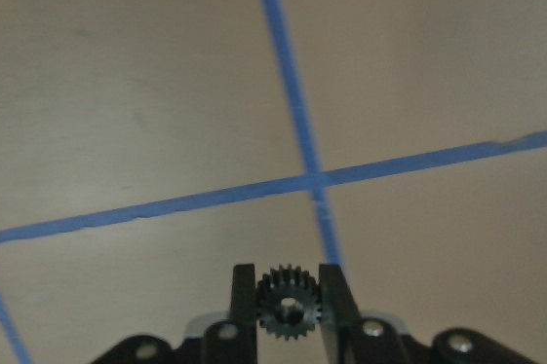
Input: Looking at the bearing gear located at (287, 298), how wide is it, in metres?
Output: About 0.018 m
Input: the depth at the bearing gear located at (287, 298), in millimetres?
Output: About 138 mm
